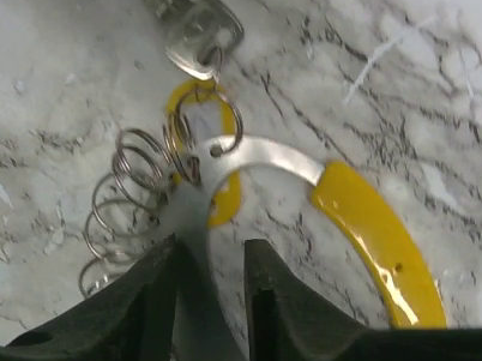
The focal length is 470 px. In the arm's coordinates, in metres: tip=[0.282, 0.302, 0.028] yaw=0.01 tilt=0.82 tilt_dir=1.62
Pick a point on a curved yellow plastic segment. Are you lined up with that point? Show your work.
Curved yellow plastic segment: at (391, 257)
Spot straight below the gripper: (213, 239)
Gap right in the picture ≈ 0.061 m
Gap up in the picture ≈ -0.006 m
Picture right, in the arm's axes = (cos(yaw), sin(yaw)) = (cos(0.01), sin(0.01)) = (1.000, 0.010)
Picture up, in the arm's axes = (-sin(yaw), cos(yaw)) = (-0.010, 1.000)
Move = gap right × picture right + gap up × picture up = 0.061 × (1.000, 0.010) + (-0.006) × (-0.010, 1.000) = (0.061, -0.005) m
Target = tip + move = (0.282, 0.302) + (0.061, -0.005) = (0.343, 0.297) m
Length of the move = √(0.061² + (-0.005)²) = 0.061 m
Lined up (within 0.02 m)? 0.061 ≥ 0.02, so no
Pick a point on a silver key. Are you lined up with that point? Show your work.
Silver key: at (202, 24)
Spot straight below the gripper: (213, 239)
Gap right in the picture ≈ -0.002 m
Gap up in the picture ≈ 0.071 m
Picture right, in the arm's axes = (cos(yaw), sin(yaw)) = (cos(0.01), sin(0.01)) = (1.000, 0.010)
Picture up, in the arm's axes = (-sin(yaw), cos(yaw)) = (-0.010, 1.000)
Move = gap right × picture right + gap up × picture up = -0.002 × (1.000, 0.010) + 0.071 × (-0.010, 1.000) = (-0.003, 0.071) m
Target = tip + move = (0.282, 0.302) + (-0.003, 0.071) = (0.279, 0.373) m
Length of the move = √((-0.003)² + 0.071²) = 0.071 m
Lined up (within 0.02 m)? 0.071 ≥ 0.02, so no
